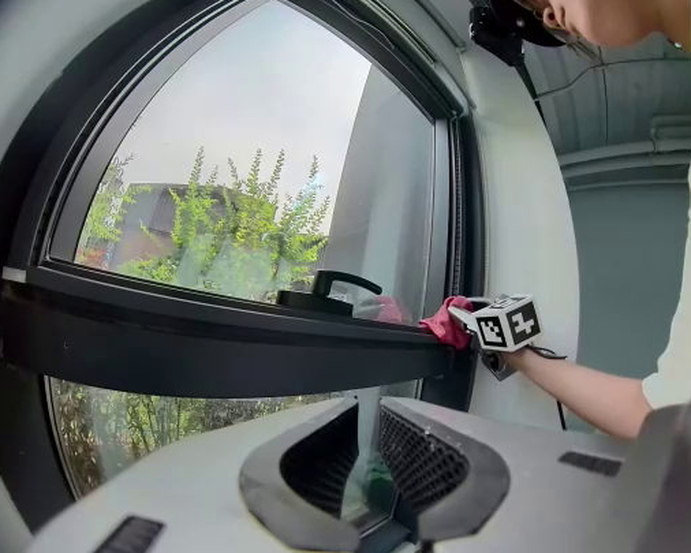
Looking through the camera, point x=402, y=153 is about 22.6 in away.
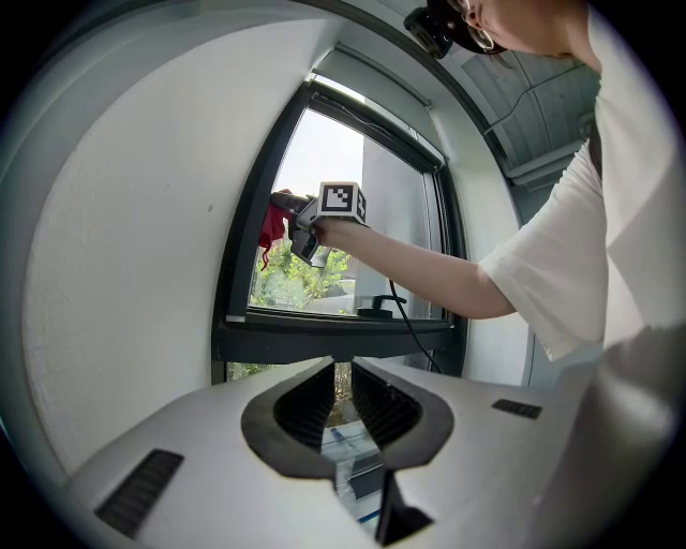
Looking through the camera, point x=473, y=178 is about 21.4 in away.
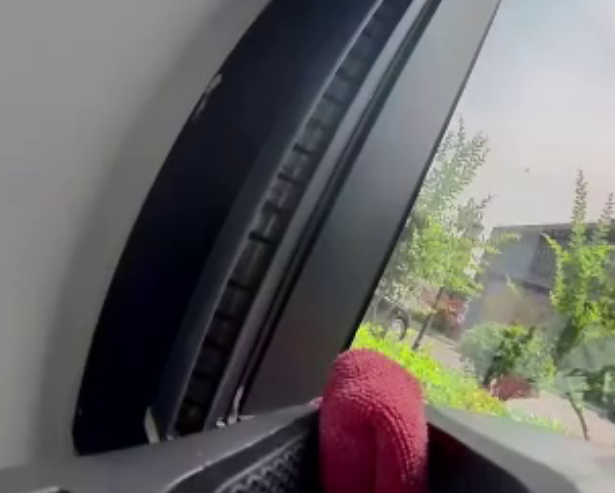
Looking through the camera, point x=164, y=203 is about 5.8 in away.
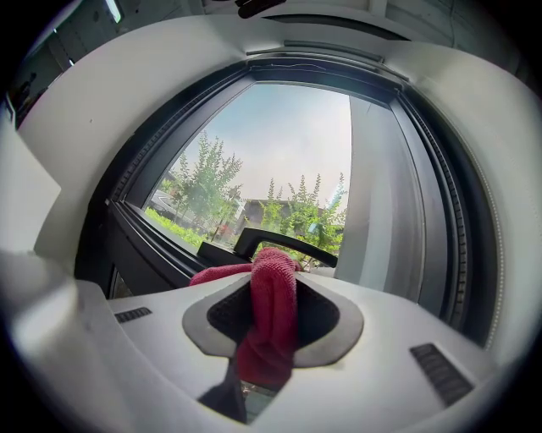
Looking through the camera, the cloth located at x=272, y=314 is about 2.8 in away.
